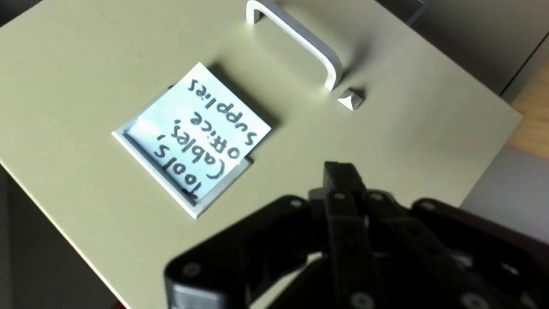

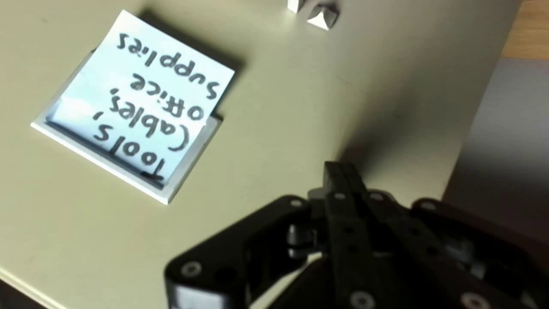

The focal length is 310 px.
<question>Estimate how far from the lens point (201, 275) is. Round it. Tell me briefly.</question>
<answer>Point (201, 275) sits about 8 cm away.</answer>
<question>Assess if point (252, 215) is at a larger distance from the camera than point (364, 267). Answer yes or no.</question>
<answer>yes</answer>
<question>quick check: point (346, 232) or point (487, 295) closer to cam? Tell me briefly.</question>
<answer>Point (487, 295) is the nearer one.</answer>
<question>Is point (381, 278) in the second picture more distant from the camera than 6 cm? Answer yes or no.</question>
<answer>yes</answer>
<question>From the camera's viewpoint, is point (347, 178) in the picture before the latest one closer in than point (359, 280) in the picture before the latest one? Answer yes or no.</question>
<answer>no</answer>
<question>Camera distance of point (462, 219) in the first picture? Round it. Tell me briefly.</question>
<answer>Approximately 11 cm.</answer>
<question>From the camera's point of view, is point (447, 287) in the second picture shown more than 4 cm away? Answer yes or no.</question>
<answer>yes</answer>
